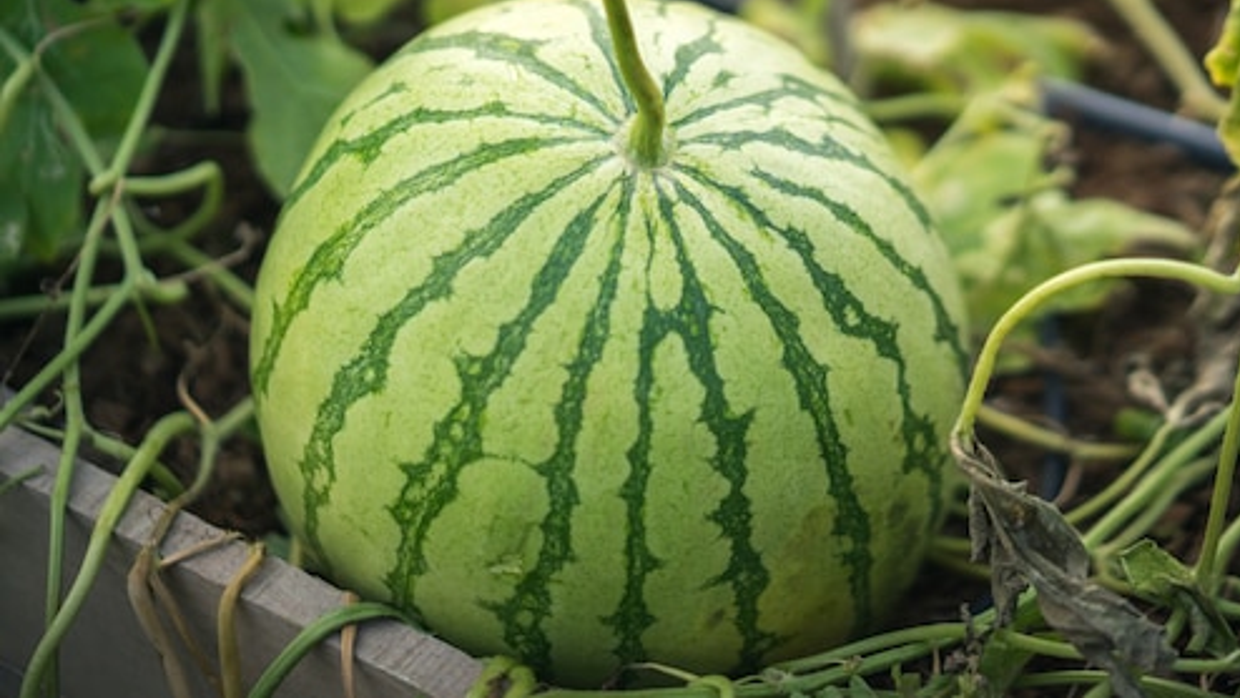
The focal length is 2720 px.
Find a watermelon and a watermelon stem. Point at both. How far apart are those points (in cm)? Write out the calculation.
Watermelon: at (608, 345), depth ≈ 89.5 cm
Watermelon stem: at (618, 16), depth ≈ 87.9 cm
Gap in the image plane ≈ 10.7 cm
Depth gap = 89.5 − 87.9 = 1.6 cm
Distance = √(gap in the image plane² + depth gap²) = √(10.7² + 1.6²) = 10.8 cm
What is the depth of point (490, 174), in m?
0.925
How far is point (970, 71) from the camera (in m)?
1.341
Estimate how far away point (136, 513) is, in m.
0.982
